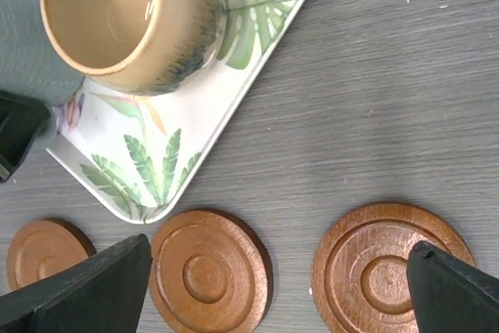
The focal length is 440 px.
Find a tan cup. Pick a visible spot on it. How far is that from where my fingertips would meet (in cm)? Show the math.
Where the fingertips would meet: pixel (275, 251), depth ≈ 14.9 cm
Tan cup: pixel (132, 4), depth ≈ 30.3 cm
Ahead = object depth - fingertip depth = 30.3 - 14.9 = 15.4 cm
Right of the fingertips ≈ -10.2 cm
Down from the fingertips ≈ -15.1 cm
Straight-line distance = √(ahead² + right² + down²) = √(15.4² + (-10.2)² + (-15.1)²) = 23.9 cm
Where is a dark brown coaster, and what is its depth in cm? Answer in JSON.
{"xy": [361, 294], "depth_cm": 30.1}
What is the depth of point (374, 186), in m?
0.30
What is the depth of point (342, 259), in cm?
30.1
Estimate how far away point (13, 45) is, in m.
0.30
